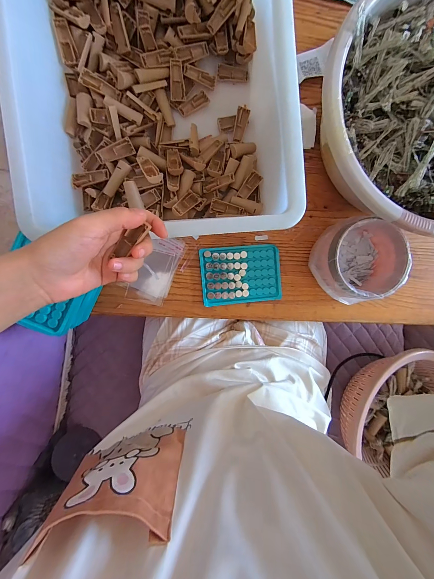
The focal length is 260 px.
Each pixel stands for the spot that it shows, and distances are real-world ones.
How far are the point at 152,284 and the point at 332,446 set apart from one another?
1.101ft

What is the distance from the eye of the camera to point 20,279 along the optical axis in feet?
0.659

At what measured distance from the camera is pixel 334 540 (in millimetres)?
194

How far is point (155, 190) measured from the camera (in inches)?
13.89

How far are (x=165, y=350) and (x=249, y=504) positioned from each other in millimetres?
267

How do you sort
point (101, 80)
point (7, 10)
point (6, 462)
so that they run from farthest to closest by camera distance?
point (6, 462)
point (101, 80)
point (7, 10)

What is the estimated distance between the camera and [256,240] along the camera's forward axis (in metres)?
0.425

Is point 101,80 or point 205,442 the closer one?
point 205,442

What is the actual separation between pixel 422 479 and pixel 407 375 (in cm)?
35.7

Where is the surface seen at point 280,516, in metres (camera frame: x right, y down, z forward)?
(0.053, 0.183, 0.213)

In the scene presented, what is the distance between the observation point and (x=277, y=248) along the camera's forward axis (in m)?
0.423

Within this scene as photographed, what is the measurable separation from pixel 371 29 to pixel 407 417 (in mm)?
489

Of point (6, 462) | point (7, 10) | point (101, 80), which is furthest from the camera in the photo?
point (6, 462)

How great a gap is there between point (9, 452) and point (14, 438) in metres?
0.018

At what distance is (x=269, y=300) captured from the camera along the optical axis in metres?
0.434

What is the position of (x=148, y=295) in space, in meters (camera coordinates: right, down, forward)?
(-0.107, 0.008, 0.425)

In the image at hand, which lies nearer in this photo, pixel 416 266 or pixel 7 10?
pixel 7 10

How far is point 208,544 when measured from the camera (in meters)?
0.199

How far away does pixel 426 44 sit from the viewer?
267 mm

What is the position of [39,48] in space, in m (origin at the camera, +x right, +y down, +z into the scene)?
(-0.216, -0.297, 0.316)

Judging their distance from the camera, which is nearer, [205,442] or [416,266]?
[205,442]

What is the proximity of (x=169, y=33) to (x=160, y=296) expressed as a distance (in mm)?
385

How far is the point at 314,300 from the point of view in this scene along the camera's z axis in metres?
0.441
